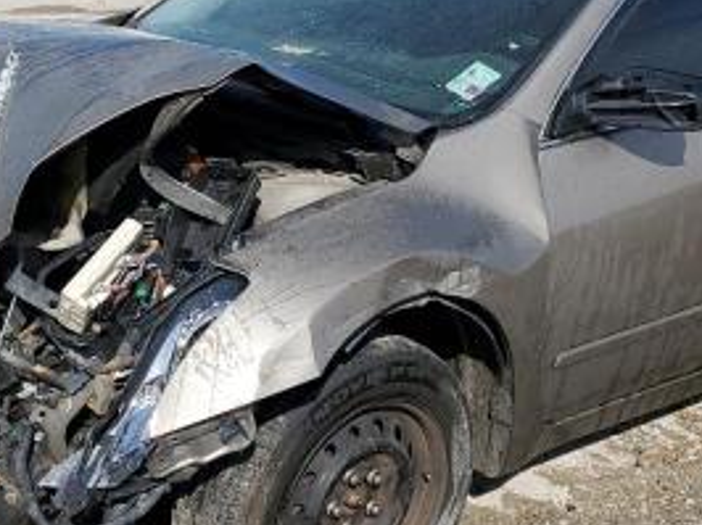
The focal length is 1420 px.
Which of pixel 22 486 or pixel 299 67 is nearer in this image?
pixel 22 486

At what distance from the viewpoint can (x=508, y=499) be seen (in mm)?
4312

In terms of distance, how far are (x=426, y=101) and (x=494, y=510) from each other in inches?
50.5

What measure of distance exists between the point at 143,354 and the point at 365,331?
525mm

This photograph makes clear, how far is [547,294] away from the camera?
11.9ft

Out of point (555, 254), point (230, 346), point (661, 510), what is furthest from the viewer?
point (661, 510)

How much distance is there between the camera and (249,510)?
10.5ft

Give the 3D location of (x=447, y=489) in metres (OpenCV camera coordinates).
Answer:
(0.25, 0.58, 3.67)

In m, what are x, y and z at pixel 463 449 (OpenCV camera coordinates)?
(0.29, 0.48, 3.66)

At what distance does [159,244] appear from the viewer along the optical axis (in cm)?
339

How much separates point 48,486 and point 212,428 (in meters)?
0.36

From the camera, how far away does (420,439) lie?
359cm

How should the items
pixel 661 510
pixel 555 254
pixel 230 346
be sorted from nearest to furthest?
pixel 230 346, pixel 555 254, pixel 661 510

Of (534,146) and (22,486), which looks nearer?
(22,486)

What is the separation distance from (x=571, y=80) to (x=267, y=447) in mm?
1294

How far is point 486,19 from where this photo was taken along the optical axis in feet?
13.0

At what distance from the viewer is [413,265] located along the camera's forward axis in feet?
10.9

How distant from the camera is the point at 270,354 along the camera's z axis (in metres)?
3.04

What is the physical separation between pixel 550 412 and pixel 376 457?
0.58m

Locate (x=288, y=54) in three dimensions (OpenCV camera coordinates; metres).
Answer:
(-0.18, -0.60, 4.10)

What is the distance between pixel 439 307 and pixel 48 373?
0.94m

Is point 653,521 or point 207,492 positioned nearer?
point 207,492

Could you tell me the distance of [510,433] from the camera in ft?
12.3
